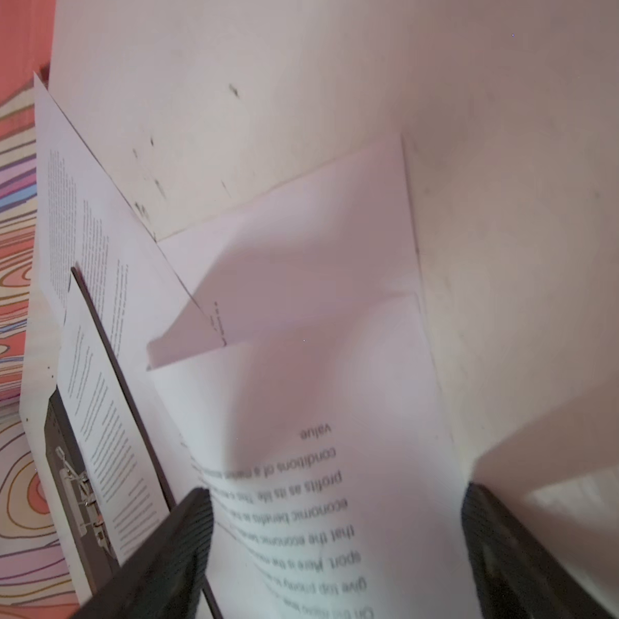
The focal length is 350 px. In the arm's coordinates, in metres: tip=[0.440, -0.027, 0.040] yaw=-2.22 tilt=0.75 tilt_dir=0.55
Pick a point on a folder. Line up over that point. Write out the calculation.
Folder: pixel (71, 483)
Spot straight below the gripper: (383, 459)
Gap right in the image ≈ -0.398 m
Gap up in the image ≈ -0.194 m
Image right, in the arm's axes = (cos(yaw), sin(yaw)) = (cos(-2.22), sin(-2.22)) = (-0.605, -0.797)
Image up, in the arm's axes = (-sin(yaw), cos(yaw)) = (0.797, -0.605)
Move = gap right × image right + gap up × image up = -0.398 × (-0.605, -0.797) + (-0.194) × (0.797, -0.605) = (0.086, 0.435) m
Target = tip + move = (0.440, -0.027) + (0.086, 0.435) = (0.526, 0.408) m
Distance to move = √(0.086² + 0.435²) = 0.443 m
Lined up before moving (within 0.02 m)? 0.443 ≥ 0.02, so no
